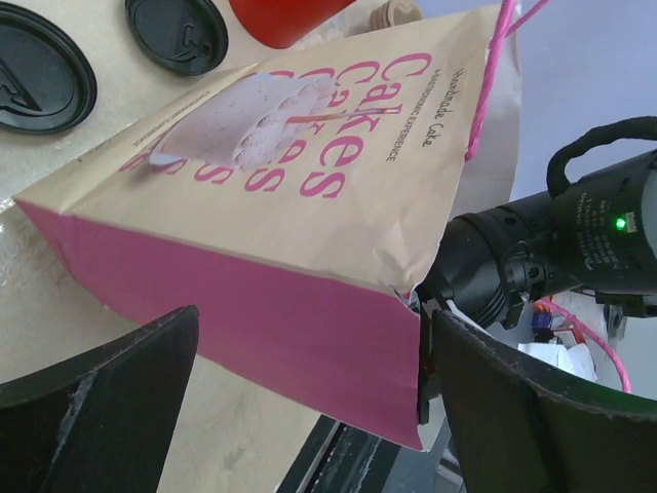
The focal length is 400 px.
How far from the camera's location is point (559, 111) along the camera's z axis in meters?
0.733

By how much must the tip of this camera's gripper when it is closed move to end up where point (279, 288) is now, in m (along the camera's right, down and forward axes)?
(-0.013, -0.010, 0.005)

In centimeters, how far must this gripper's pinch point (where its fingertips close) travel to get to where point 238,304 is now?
4.3

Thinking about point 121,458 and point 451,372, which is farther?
point 451,372

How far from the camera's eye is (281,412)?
42.8 centimetres

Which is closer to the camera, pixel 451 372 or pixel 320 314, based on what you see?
pixel 451 372

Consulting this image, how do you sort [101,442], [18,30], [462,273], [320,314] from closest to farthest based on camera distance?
[101,442] < [320,314] < [462,273] < [18,30]

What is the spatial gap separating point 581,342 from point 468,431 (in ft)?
3.207

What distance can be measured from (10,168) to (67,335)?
4.97 inches

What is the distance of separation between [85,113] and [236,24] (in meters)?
0.207

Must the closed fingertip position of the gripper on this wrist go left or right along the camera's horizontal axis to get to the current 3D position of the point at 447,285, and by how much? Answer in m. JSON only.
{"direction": "right", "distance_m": 0.057}

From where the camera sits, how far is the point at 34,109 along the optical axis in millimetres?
289

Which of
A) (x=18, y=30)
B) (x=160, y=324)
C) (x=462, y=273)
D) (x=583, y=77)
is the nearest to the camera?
(x=160, y=324)

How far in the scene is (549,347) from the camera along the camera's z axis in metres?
0.875

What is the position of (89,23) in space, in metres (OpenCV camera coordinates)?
(-0.203, -0.187, 0.327)

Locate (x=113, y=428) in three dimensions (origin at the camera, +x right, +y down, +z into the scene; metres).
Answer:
(-0.050, 0.040, 0.089)

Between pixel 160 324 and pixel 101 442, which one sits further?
pixel 160 324

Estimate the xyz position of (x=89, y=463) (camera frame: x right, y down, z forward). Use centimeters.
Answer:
(-5.0, 4.4, 8.1)

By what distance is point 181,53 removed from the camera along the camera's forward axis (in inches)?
14.68

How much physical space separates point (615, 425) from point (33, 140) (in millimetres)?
370

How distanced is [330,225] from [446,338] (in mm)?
57

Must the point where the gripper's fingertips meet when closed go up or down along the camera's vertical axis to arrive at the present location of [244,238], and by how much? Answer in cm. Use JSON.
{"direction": "up", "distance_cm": 2.9}

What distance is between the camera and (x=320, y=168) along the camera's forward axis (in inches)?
6.84

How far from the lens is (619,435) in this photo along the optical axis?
5.2cm

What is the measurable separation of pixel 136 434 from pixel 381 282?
0.258ft

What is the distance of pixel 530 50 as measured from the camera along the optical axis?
694 mm

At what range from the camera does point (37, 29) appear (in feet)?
0.958
